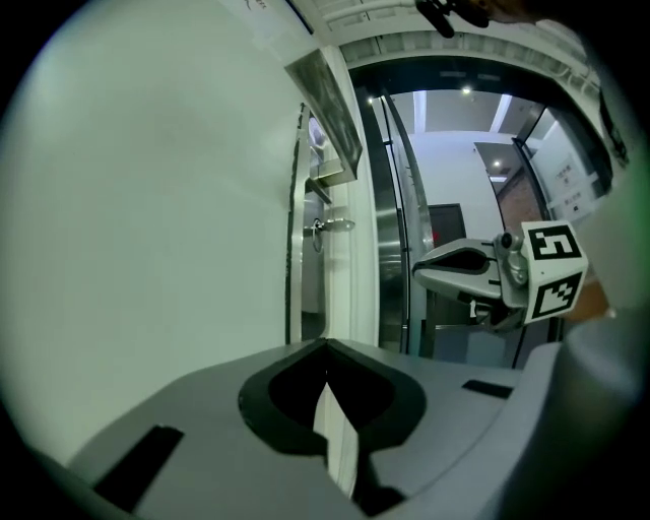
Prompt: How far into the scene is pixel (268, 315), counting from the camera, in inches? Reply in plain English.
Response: From the lens, pixel (268, 315) is about 4.4 in away.

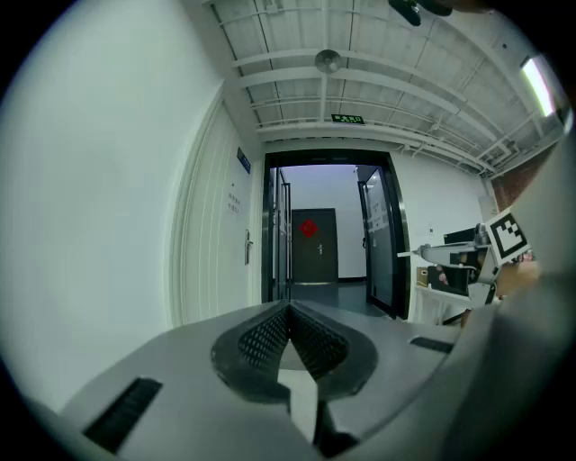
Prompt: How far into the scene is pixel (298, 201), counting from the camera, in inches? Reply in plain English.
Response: From the lens, pixel (298, 201) is about 177.9 in away.

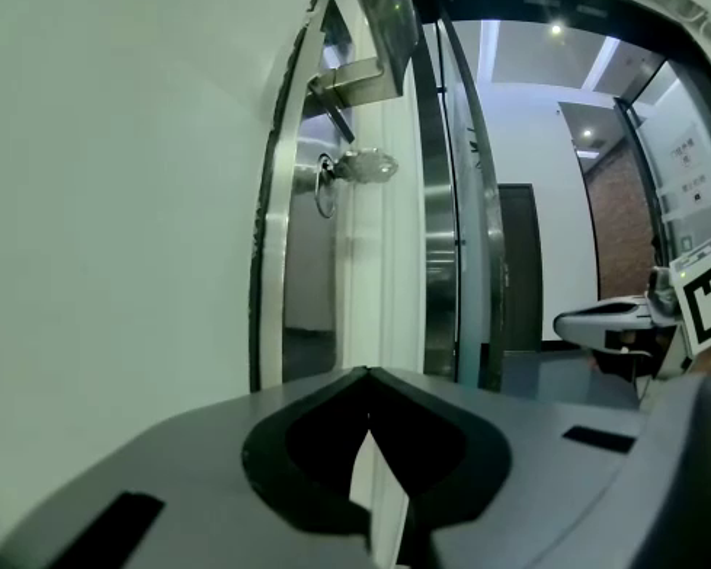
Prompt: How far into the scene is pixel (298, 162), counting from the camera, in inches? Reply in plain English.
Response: From the lens, pixel (298, 162) is about 3.5 in away.

